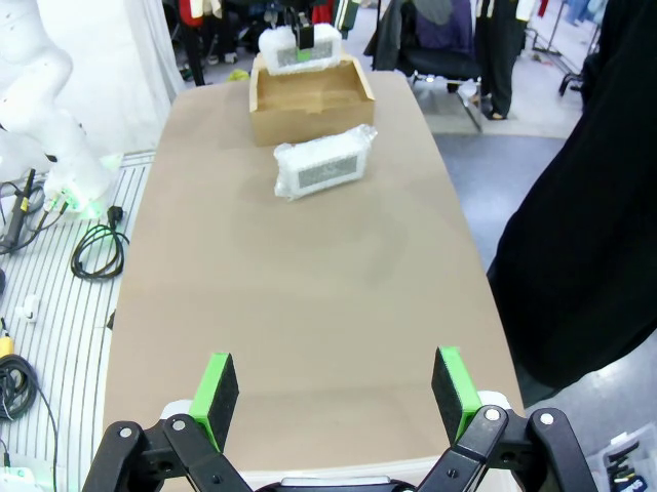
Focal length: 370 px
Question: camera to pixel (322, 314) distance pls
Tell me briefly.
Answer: Somewhere near 0.53 m.

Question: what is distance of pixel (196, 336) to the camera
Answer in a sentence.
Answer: The camera is 0.51 m from pixel (196, 336).

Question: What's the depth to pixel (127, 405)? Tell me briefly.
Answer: Somewhere near 0.45 m.

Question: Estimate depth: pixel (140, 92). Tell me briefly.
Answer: Around 1.66 m.

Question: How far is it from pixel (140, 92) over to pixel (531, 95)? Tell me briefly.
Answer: Looks like 2.78 m.

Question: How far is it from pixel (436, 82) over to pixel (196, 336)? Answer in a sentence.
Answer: They're about 2.64 m apart.

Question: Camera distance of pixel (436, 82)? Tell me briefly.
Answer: About 2.52 m.

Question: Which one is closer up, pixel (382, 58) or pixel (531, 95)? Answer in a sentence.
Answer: The nearer one is pixel (382, 58).

